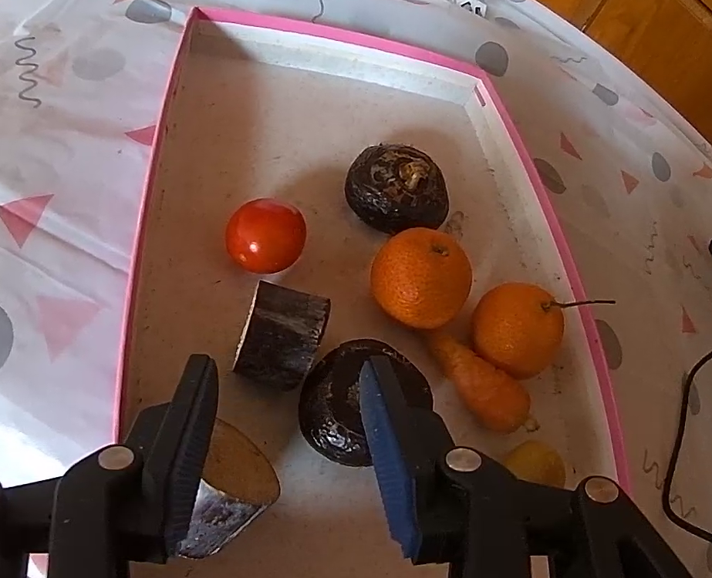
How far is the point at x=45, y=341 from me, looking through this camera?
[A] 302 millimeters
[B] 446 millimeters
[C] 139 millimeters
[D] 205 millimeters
C
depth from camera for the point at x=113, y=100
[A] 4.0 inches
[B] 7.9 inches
B
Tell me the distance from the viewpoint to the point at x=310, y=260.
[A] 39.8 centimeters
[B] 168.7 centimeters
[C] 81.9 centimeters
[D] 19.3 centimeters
D
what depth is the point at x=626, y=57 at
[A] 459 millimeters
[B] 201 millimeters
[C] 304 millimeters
A
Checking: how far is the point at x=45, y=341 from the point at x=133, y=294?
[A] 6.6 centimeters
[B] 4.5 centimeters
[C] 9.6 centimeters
B
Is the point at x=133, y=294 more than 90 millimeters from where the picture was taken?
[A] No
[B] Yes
B
